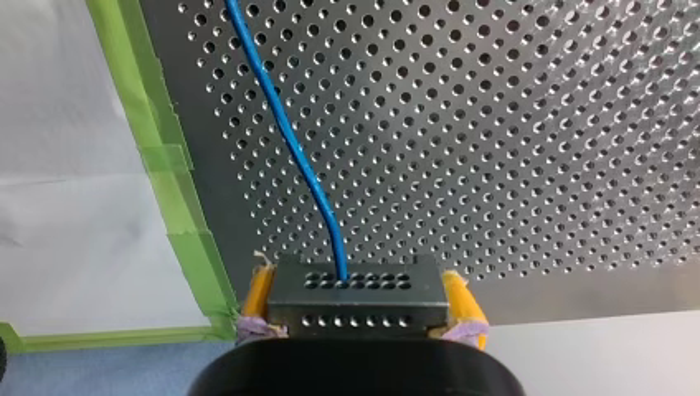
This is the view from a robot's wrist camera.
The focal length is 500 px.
Input: Could you estimate how far point (398, 207) is from the camera? (Unit: m) Digits only.
Output: 0.448
Input: how far away is point (359, 170) from the camera in this shot
(Unit: m) Digits only.
Output: 0.426
Input: depth of point (284, 71)
(Unit: m) Digits only.
Output: 0.382
Input: how far between point (398, 207) and point (284, 71)
(Unit: m) Digits only.
Output: 0.154
Input: Between point (477, 294) and point (279, 164), which is further from where the shot was taken?
Output: point (477, 294)
